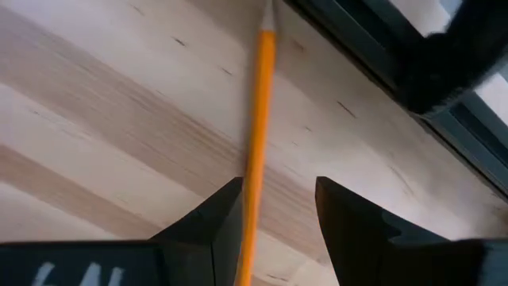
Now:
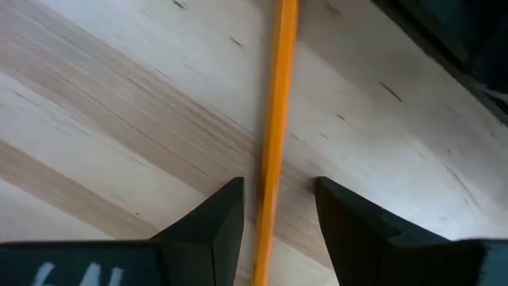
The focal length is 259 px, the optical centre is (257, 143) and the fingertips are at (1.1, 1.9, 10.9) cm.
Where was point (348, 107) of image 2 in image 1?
[314, 122]
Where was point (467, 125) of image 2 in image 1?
[404, 135]
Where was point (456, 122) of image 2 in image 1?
[395, 132]
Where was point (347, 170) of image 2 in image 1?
[314, 171]
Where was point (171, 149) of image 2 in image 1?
[168, 156]
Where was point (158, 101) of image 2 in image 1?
[156, 115]
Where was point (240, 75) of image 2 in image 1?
[227, 96]
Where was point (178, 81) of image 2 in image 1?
[175, 100]
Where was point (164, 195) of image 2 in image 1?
[161, 195]
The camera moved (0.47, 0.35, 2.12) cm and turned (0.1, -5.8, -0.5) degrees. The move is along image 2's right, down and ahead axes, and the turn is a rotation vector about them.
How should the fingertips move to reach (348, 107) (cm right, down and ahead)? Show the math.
Match in image 1: (314, 122)
Lens distortion: small
Without the rotation = (314, 122) rotated by (-0.1, 5.8, 0.5) degrees = (342, 122)
Parallax in y = 122 - 107 = 15 px
Pixels from centre = 122 - 143 = -21 px
Depth = (focal length × move down - pixels from centre × move ahead) / parallax = (259 × 0.35 - (-21) × 2.12) / 15 = (90.65 - (-44.52)) / 15 = 135.17 / 15 = 9.0 cm
Right of the camera = (x - centre x) × depth / focal length = (348 - 257) × 9.0 / 259 = 3.2 cm
Down from the camera = (y - centre y) × depth / focal length = (107 - 143) × 9.0 / 259 = -1.3 cm
Offset = (right, down, depth) - fingertips = (3.2, -1.3, 9.0) - (1.1, 1.9, 10.9) = (2.1, -3.2, -1.9) cm
Between the fingers? no
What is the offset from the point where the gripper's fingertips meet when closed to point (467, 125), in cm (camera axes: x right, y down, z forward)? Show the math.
Match in image 1: (404, 135)
Lens distortion: small
Without the rotation = (404, 135) rotated by (-0.1, 5.8, 0.5) degrees = (441, 136)
Parallax in x = 441 - 467 = -26 px
Pixels from centre = 441 - 257 = 184 px
Depth = (focal length × move right - pixels from centre × move ahead) / parallax = (259 × 0.47 - 184 × 2.12) / (-26) = (121.73 - 390.08) / (-26) = -268.35 / (-26) = 10.3 cm
Right of the camera = (x - centre x) × depth / focal length = (467 - 257) × 10.3 / 259 = 8.4 cm
Down from the camera = (y - centre y) × depth / focal length = (125 - 143) × 10.3 / 259 = -0.7 cm
Offset = (right, down, depth) - fingertips = (8.4, -0.7, 10.3) - (1.1, 1.9, 10.9) = (7.3, -2.6, -0.6) cm
Between the fingers? no
